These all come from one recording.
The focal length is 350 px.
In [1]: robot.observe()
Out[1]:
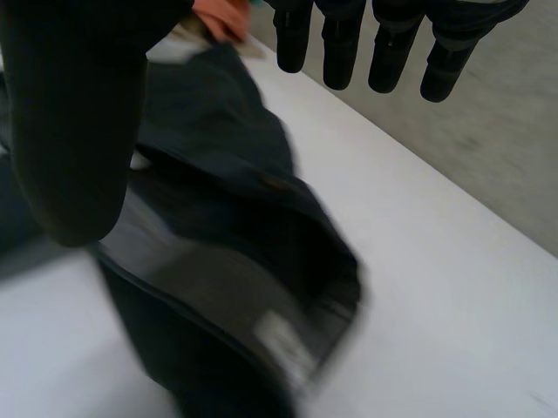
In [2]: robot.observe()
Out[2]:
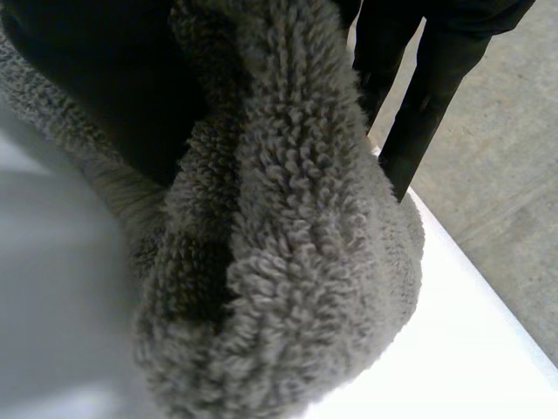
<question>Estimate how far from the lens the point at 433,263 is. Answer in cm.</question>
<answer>38.7 cm</answer>
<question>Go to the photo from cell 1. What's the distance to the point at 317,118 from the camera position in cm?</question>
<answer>58.8 cm</answer>
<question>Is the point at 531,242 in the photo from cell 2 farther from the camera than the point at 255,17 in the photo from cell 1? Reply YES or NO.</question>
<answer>NO</answer>
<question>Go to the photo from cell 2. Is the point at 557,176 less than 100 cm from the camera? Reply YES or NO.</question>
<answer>YES</answer>
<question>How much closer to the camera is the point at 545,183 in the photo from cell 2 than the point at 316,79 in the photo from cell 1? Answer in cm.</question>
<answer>20.5 cm</answer>
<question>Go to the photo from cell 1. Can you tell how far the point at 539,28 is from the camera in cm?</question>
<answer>52.1 cm</answer>
